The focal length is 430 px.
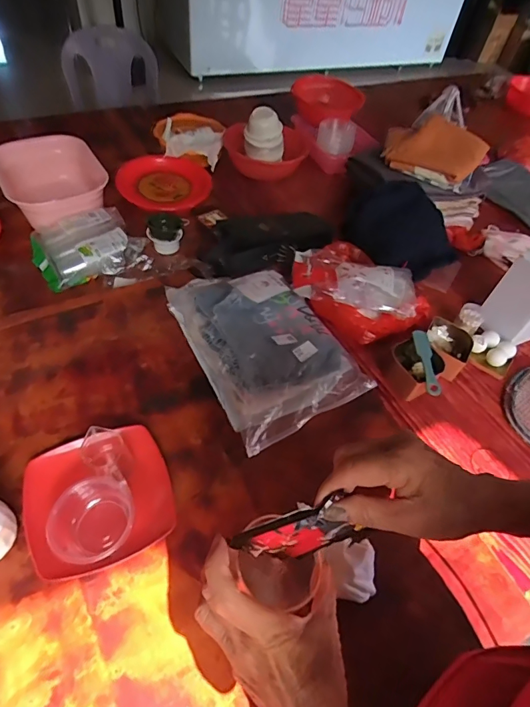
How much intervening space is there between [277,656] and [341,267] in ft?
2.57

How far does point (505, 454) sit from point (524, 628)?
28.1 cm

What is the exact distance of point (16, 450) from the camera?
69.3 cm

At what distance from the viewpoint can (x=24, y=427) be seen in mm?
731

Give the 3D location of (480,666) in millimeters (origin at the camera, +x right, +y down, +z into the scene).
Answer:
(186, 271, 368)

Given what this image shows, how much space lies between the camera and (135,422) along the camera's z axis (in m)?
0.76

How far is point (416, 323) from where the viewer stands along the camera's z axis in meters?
0.94

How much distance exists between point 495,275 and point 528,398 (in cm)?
41.9

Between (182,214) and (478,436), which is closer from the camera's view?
(478,436)

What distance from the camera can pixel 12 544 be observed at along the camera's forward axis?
601mm

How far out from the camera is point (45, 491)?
2.085ft

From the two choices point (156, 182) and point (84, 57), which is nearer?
point (156, 182)

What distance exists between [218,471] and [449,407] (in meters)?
0.47

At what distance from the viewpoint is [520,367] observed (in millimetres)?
905

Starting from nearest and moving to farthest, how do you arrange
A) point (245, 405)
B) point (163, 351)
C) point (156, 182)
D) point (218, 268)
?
point (245, 405), point (163, 351), point (218, 268), point (156, 182)

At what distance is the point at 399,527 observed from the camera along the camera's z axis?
10.91 inches

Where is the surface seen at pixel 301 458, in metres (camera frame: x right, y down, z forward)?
(0.061, 0.175, 0.711)

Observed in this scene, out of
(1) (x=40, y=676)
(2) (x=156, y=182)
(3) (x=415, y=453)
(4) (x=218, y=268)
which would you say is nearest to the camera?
(3) (x=415, y=453)

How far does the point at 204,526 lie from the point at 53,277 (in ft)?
2.08

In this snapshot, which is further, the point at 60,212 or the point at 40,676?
the point at 60,212

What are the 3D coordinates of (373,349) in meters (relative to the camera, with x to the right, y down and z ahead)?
(0.230, -0.009, 0.904)

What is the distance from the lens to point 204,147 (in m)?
1.31

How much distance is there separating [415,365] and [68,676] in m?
0.74
